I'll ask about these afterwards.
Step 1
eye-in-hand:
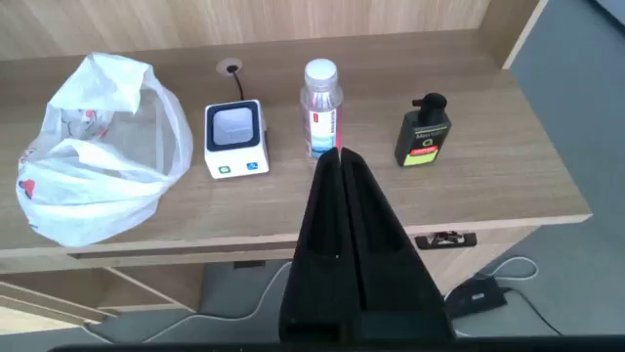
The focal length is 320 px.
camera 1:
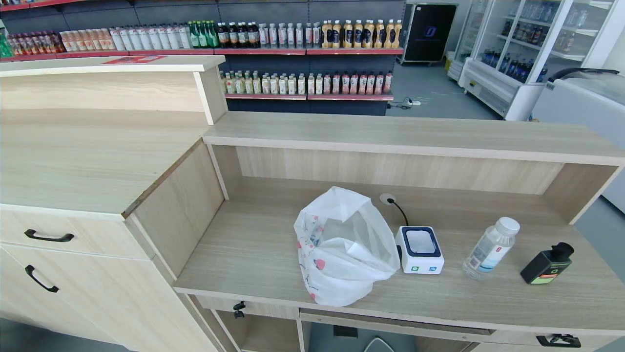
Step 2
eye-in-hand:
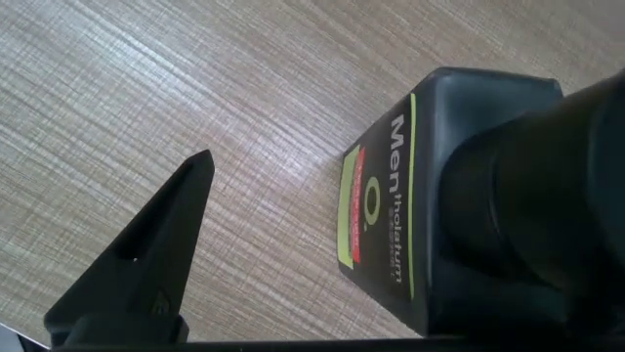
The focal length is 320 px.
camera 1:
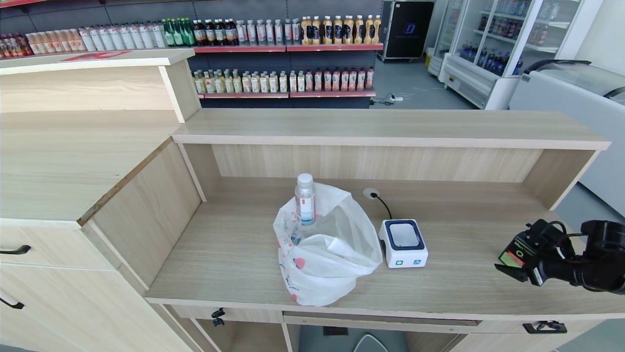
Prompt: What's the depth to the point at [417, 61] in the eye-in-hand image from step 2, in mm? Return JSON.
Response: {"value_mm": 189}

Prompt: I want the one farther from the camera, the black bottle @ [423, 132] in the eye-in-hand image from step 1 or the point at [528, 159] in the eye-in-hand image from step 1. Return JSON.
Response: {"value": "point at [528, 159] in the eye-in-hand image from step 1"}

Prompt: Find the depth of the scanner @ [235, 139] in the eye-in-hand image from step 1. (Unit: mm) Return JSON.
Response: {"value_mm": 503}

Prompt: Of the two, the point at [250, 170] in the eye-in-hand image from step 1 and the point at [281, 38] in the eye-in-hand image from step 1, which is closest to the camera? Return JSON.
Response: {"value": "point at [250, 170] in the eye-in-hand image from step 1"}

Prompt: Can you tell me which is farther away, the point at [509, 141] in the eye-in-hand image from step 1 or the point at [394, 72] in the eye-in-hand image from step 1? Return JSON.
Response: {"value": "point at [394, 72] in the eye-in-hand image from step 1"}

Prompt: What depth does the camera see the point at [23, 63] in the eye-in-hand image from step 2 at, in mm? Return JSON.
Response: {"value_mm": 148}

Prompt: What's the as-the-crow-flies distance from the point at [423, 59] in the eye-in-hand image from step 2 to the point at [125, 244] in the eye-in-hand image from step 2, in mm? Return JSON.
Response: {"value_mm": 181}

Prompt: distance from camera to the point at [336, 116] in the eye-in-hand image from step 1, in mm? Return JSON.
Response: {"value_mm": 429}

